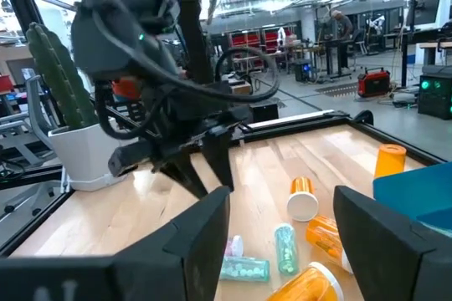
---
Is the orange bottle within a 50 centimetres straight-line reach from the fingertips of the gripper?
Yes.
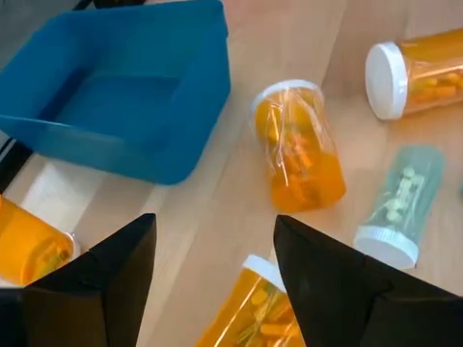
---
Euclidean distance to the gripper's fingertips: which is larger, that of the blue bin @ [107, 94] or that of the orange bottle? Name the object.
The blue bin.
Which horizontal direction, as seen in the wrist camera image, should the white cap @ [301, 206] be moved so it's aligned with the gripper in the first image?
Left.
